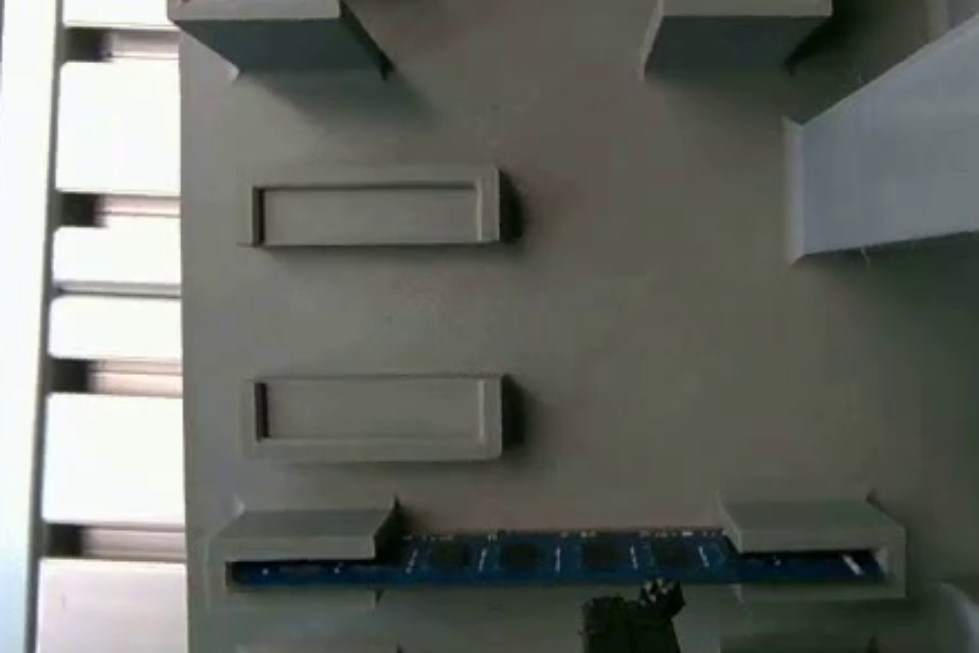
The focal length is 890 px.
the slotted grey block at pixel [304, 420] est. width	2 centimetres
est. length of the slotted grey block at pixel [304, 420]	6 centimetres
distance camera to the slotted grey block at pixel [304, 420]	20 centimetres
